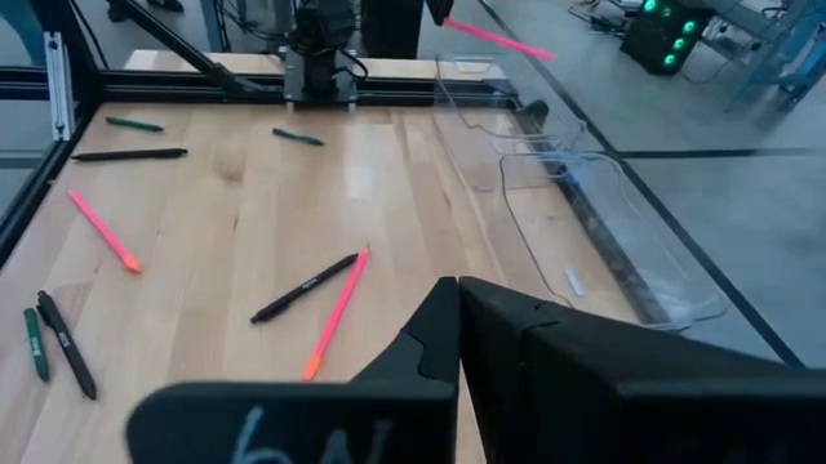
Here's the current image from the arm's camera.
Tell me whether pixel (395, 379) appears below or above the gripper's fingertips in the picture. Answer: Below.
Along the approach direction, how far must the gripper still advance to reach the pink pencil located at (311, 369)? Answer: About 9.4 inches.
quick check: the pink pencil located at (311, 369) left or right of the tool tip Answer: Left.
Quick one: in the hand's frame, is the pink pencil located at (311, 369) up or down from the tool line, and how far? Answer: 8.6 inches down.
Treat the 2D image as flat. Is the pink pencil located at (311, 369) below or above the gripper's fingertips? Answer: Below.
